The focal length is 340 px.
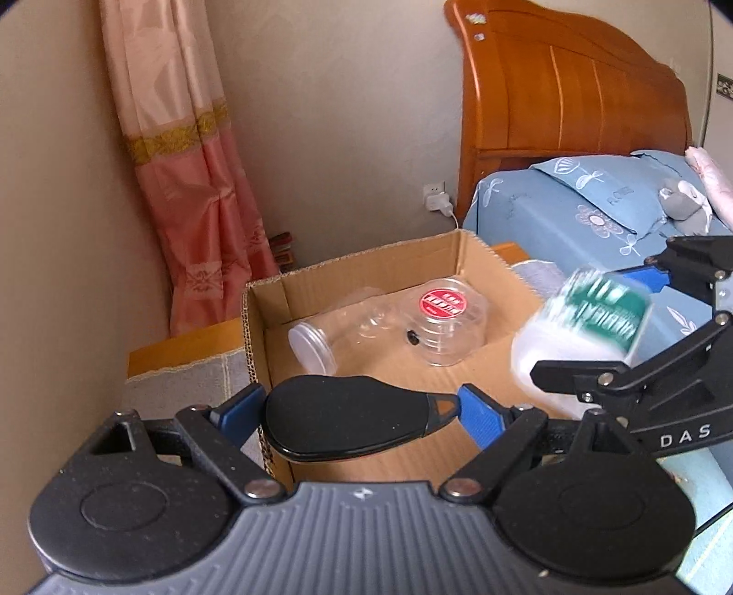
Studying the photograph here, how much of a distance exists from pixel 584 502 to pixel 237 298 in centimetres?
74.4

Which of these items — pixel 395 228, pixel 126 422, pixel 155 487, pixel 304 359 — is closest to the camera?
pixel 155 487

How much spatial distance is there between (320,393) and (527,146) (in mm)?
1105

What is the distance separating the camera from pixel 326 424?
12.5 centimetres

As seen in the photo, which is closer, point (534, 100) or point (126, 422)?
point (126, 422)

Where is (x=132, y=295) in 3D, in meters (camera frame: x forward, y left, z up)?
(0.516, 0.418, 0.019)

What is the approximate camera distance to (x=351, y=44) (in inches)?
30.04

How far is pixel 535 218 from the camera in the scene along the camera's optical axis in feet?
2.488

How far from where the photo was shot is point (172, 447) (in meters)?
0.081

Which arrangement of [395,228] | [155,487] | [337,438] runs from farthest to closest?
1. [395,228]
2. [337,438]
3. [155,487]

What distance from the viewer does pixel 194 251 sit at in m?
0.682

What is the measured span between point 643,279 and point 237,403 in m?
0.230

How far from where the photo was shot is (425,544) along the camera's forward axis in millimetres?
45

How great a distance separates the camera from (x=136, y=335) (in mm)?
502

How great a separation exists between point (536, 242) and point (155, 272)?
0.915 meters

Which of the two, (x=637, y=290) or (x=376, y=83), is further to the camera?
(x=376, y=83)

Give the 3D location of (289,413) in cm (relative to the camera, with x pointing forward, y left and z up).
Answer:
(12.8, 2.9, -4.2)

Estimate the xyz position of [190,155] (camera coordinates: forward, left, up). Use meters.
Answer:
(0.547, 0.330, 0.290)

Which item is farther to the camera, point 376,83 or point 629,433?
point 376,83

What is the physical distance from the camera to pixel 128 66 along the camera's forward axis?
37.7 cm

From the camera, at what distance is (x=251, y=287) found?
31.5 cm

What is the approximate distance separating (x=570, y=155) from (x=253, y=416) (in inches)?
51.12

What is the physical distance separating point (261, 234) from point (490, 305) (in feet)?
2.149
